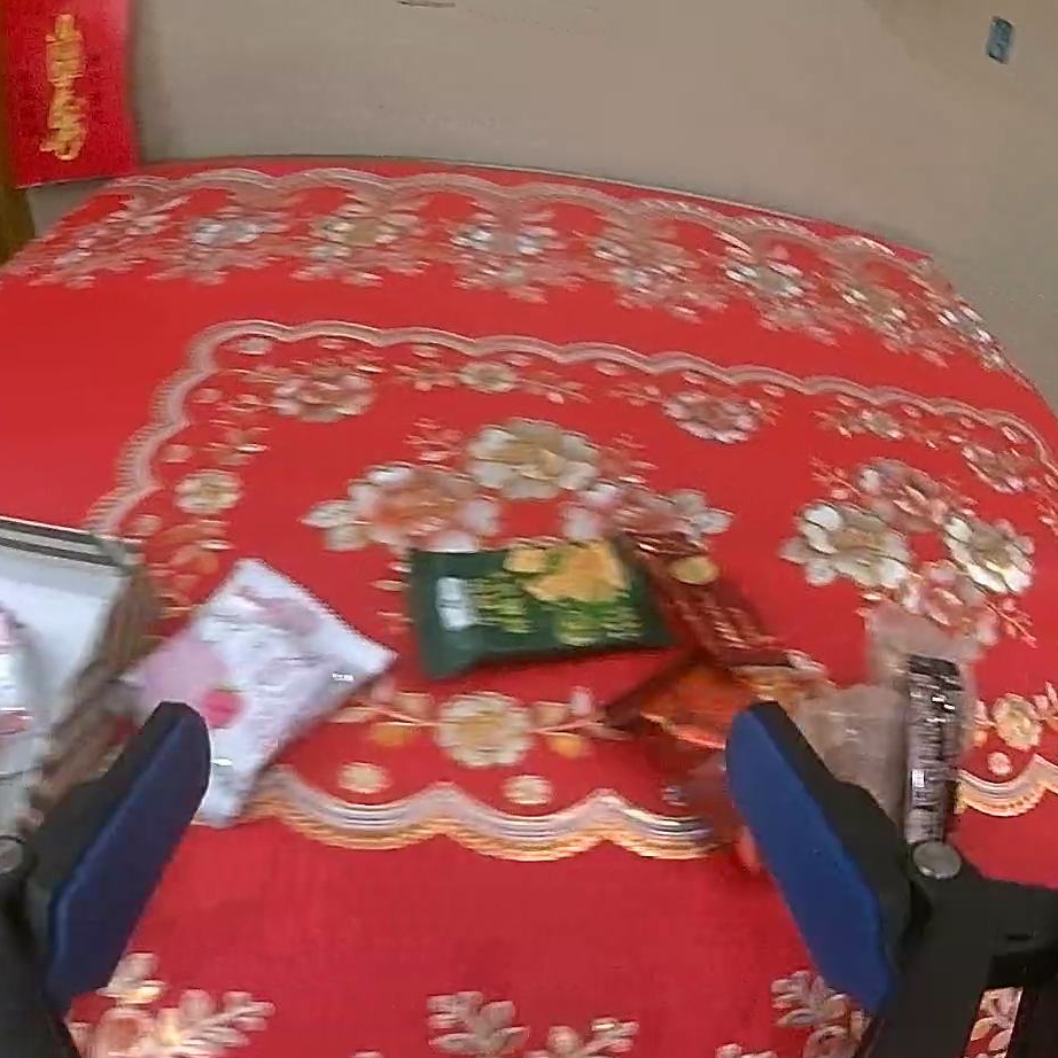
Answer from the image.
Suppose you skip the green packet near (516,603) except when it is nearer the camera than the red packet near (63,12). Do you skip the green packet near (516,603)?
no
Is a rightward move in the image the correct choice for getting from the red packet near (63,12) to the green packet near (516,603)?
yes
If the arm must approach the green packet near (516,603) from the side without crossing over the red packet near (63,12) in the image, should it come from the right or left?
right
